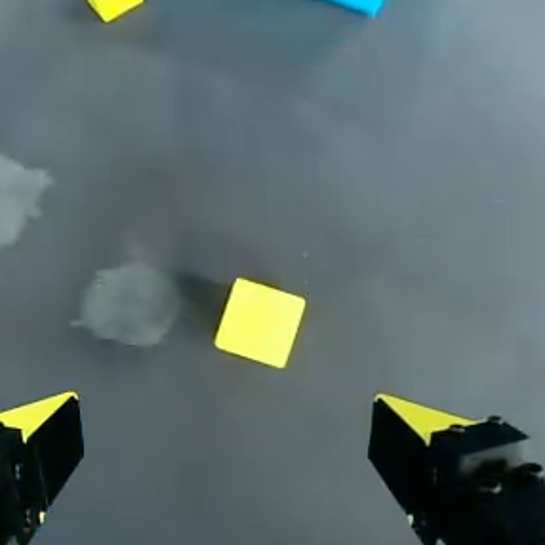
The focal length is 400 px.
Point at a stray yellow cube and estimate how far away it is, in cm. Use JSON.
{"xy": [258, 326], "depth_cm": 15.9}
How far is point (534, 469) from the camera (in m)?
0.058
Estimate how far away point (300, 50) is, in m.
0.217
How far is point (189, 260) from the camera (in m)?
0.198
